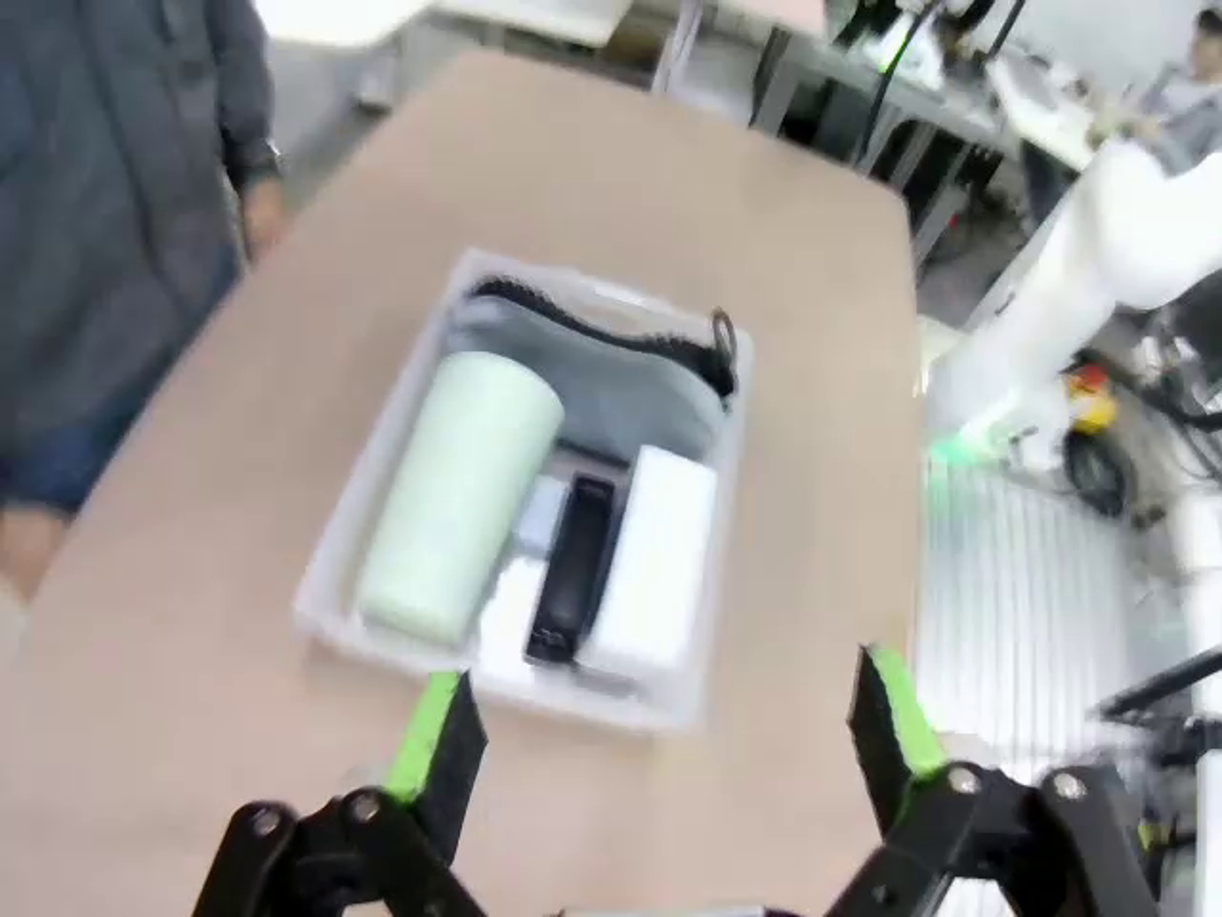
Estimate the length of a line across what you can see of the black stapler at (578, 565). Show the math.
Real size ≈ 12.4 cm
Endpoints: (553, 664), (600, 480)
Apparent size = √((600 − 553)² + (664 − 480)²) = 190 px
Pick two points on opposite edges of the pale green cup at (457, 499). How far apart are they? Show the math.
Real size ≈ 16.7 cm
Endpoints: (403, 635), (513, 360)
Apparent size = √((513 − 403)² + (635 − 360)²) = 296 px
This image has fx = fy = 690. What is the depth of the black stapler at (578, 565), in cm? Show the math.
Depth = focal length × real size ÷ apparent size = 690 × 12.4 ÷ 190 = 45.0 cm
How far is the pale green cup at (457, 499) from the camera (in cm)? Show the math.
Depth = focal length × real size ÷ apparent size = 690 × 16.7 ÷ 296 = 38.9 cm
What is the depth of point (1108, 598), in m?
0.751
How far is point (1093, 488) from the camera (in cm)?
81.5
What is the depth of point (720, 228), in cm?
65.6
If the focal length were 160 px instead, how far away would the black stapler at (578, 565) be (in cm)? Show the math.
Depth = focal length × real size ÷ apparent size = 160 × 12.4 ÷ 190 = 10.4 cm
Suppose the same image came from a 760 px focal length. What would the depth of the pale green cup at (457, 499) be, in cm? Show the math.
Depth = focal length × real size ÷ apparent size = 760 × 16.7 ÷ 296 = 42.9 cm
